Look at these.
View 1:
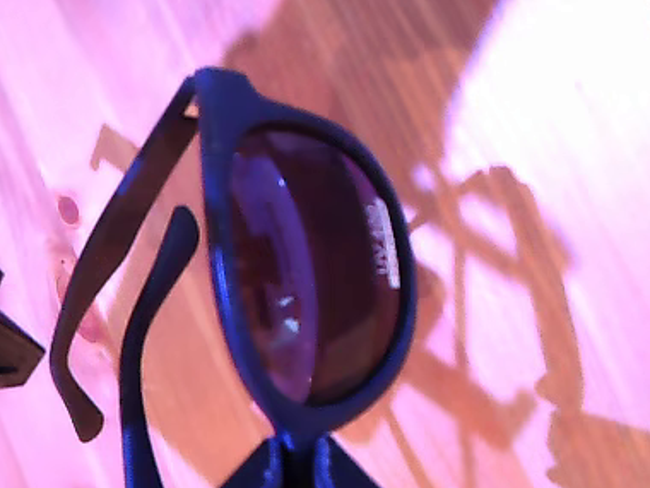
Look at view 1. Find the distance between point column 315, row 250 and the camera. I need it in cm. 14.6 centimetres
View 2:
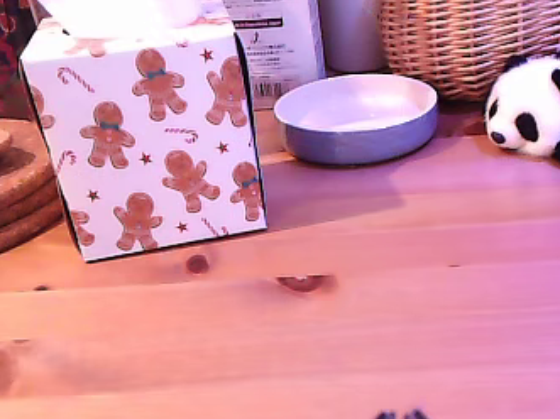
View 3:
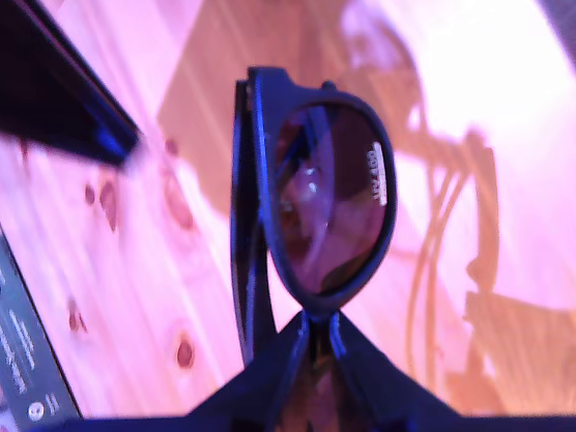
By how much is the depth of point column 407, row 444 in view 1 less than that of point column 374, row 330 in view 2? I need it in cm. 13.2 centimetres
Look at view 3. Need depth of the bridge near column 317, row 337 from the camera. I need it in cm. 11.8 centimetres
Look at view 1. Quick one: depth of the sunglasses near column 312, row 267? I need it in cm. 14.4 centimetres
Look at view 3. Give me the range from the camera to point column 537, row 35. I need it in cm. 18.4 centimetres
